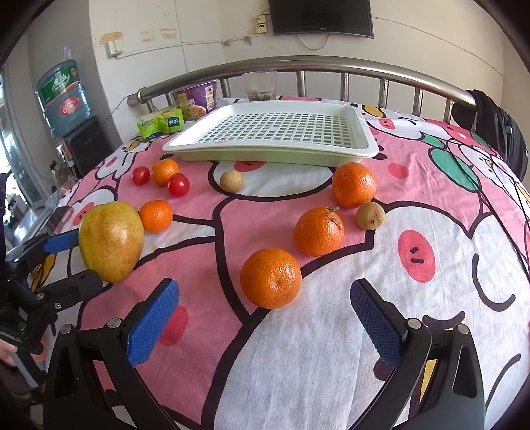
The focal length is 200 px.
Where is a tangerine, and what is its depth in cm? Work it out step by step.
Position in the image: (271, 278)
Edge pixels: (263, 308), (278, 248)
Size in the image = √((278 - 263)² + (308 - 248)²) = 62 px
Physical size ≈ 3.8 cm
Distance from the camera = focal length × physical size / size in the image = 200 × 3.8 / 62 = 12.3 cm
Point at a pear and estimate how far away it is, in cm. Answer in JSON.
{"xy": [111, 241], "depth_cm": 13.0}
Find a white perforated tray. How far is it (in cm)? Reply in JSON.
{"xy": [265, 154], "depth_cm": 25.2}
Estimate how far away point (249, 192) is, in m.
0.225
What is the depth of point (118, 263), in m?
0.135
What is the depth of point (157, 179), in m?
0.244
